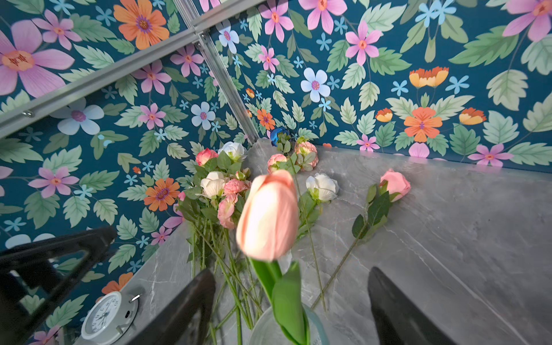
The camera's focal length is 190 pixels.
Prompt: Is the pink rose @ (397,183) out of reach for the gripper fingertips if they can only go 20 centimetres in a straight line? Answer yes or no.
Response: Yes

Prompt: How must the pink rose @ (397,183) translate in the camera frame (left/right, up/down, forward/back) to arrive where the blue bloom @ (457,84) is? Answer in cm.
Response: 8.9 to the right, 17.2 up and 3.5 back

